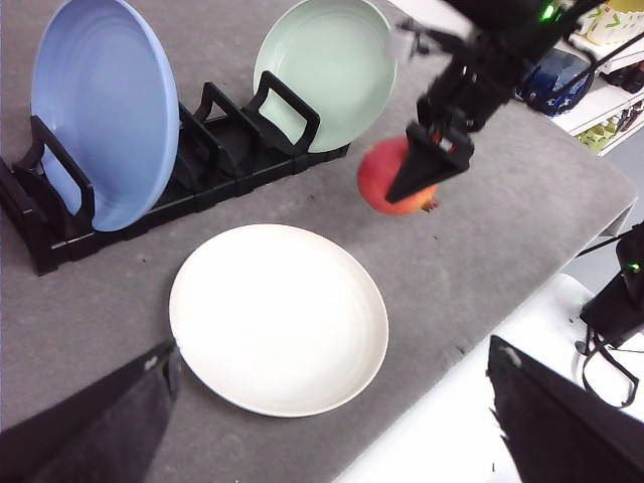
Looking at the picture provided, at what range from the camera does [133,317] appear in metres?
0.402

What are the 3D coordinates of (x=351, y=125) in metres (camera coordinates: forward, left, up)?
(0.576, -0.021, 0.146)

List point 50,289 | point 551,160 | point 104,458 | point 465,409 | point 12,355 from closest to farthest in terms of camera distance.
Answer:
point 104,458 → point 12,355 → point 50,289 → point 465,409 → point 551,160

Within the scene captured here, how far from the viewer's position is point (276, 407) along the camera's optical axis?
14.74 inches

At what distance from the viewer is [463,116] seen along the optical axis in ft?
1.377

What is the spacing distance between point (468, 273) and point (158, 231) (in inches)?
14.32

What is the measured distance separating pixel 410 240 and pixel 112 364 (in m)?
0.356

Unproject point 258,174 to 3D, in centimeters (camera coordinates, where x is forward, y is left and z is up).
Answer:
(54.0, 9.1, 7.8)

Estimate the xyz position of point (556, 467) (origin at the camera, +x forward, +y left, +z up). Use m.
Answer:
(0.091, -0.044, -0.045)

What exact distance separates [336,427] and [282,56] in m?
0.471

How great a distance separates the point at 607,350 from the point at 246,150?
0.498 meters

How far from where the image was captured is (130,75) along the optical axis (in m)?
0.398

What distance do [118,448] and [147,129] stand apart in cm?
34.7

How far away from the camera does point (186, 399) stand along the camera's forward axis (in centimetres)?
37.0

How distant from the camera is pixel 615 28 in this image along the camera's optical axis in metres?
1.458

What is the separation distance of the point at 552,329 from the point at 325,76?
0.426 m

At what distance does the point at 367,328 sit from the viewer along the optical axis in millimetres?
450

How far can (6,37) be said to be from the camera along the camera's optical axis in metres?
0.591

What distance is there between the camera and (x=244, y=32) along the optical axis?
79.1cm

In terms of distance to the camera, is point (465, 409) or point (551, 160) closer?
point (465, 409)

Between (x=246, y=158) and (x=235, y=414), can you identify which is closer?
(x=235, y=414)

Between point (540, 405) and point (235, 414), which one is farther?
point (235, 414)

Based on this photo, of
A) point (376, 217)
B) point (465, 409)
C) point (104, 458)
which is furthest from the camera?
point (376, 217)
